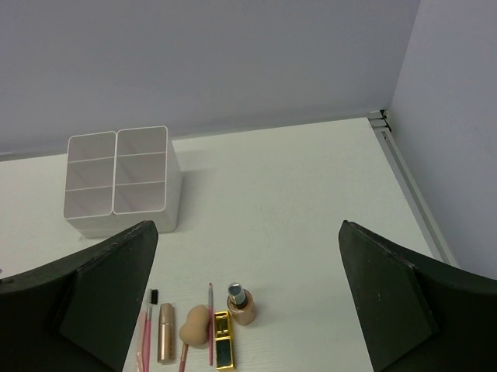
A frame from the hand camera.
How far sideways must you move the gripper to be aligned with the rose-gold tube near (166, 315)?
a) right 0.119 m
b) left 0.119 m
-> b
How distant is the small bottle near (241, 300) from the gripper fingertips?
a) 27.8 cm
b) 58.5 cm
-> a
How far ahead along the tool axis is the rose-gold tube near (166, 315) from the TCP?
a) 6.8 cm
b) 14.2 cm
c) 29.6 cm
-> a
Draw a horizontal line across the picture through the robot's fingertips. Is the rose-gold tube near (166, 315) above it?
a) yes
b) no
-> b
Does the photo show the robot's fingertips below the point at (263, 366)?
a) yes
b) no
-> b
